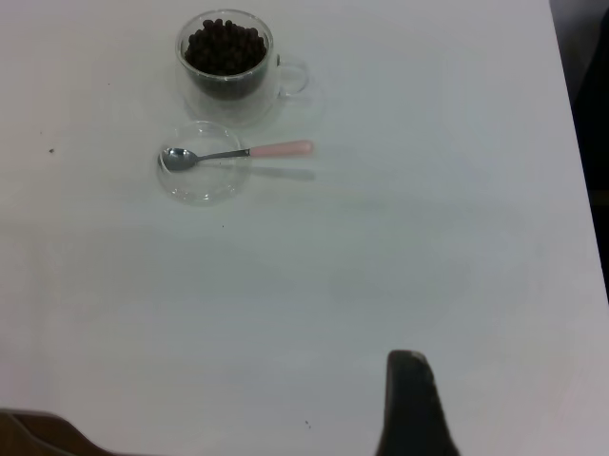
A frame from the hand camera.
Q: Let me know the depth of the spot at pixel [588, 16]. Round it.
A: 88 cm
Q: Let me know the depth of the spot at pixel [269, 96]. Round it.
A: 60 cm
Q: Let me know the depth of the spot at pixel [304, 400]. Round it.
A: 45 cm
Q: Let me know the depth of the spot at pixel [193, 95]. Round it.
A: 58 cm
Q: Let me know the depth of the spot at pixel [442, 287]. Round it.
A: 50 cm
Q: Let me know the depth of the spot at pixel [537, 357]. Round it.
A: 47 cm
